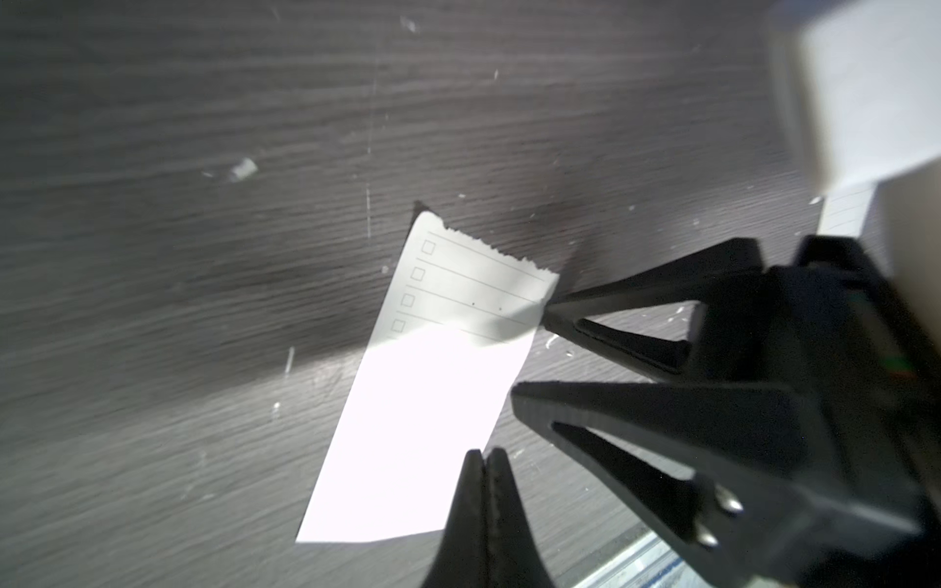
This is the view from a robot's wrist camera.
The receipt at pixel (x=465, y=297) — how long is it? [centimetres] Just the number.
13.3
Tell me how far into the scene the receipt at pixel (x=465, y=297) sits, measured from the camera. [centimetres] Just the number.
13.1
